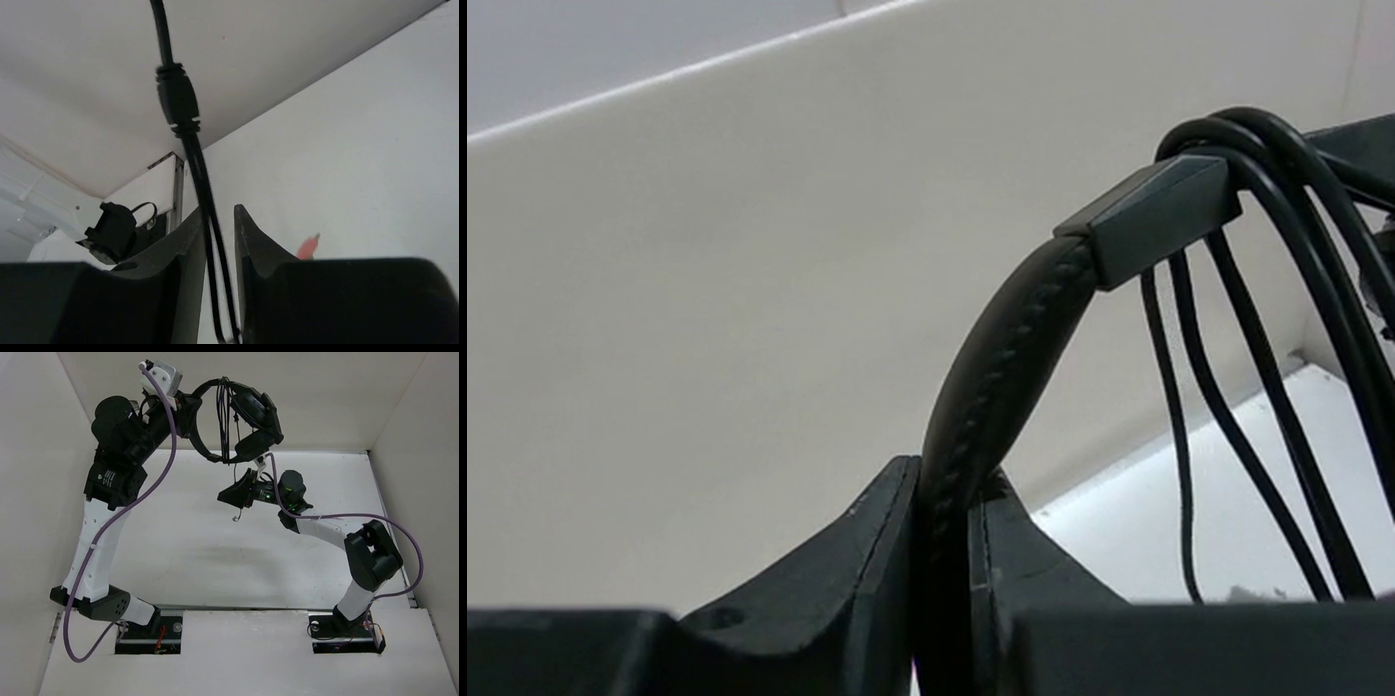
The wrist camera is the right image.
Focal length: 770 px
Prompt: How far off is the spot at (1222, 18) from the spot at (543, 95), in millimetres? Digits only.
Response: 554

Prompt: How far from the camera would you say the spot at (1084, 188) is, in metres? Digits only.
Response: 0.696

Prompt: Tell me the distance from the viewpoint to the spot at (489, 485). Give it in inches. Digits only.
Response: 21.7

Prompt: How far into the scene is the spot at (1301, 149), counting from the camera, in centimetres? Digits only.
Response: 11.3

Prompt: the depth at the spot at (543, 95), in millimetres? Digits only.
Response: 479

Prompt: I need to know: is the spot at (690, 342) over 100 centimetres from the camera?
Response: no

